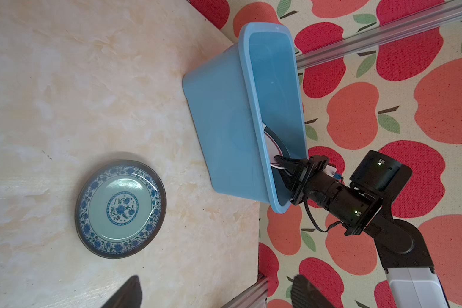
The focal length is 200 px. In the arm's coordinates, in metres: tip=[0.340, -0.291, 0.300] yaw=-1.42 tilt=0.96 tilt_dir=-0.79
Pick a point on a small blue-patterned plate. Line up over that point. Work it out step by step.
Small blue-patterned plate: at (120, 208)
Going straight down, the gripper lands at: (60, 215)
Error right in the image ≈ 0.082 m
Error up in the image ≈ 0.001 m
Image right, in the arm's axes = (cos(yaw), sin(yaw)) = (cos(-1.42), sin(-1.42)) = (0.150, -0.989)
Image up, in the arm's axes = (-sin(yaw), cos(yaw)) = (0.989, 0.150)
Move = error right × image right + error up × image up = 0.082 × (0.150, -0.989) + 0.001 × (0.989, 0.150) = (0.013, -0.081) m
Goal = tip + move = (0.340, -0.291) + (0.013, -0.081) = (0.353, -0.372) m
Distance to move = √(0.013² + (-0.081)²) = 0.082 m
Lined up before moving (within 0.02 m)? 0.082 ≥ 0.02, so no
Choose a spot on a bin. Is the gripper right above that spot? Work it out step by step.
Bin: at (221, 119)
Going straight down, the gripper lands at: (60, 215)
Error right in the image ≈ 0.237 m
Error up in the image ≈ 0.160 m
Image right, in the arm's axes = (cos(yaw), sin(yaw)) = (cos(-1.42), sin(-1.42)) = (0.150, -0.989)
Image up, in the arm's axes = (-sin(yaw), cos(yaw)) = (0.989, 0.150)
Move = error right × image right + error up × image up = 0.237 × (0.150, -0.989) + 0.160 × (0.989, 0.150) = (0.194, -0.210) m
Goal = tip + move = (0.340, -0.291) + (0.194, -0.210) = (0.534, -0.501) m
Distance to move = √(0.194² + (-0.210)²) = 0.286 m
Lined up (within 0.02 m)? 0.286 ≥ 0.02, so no
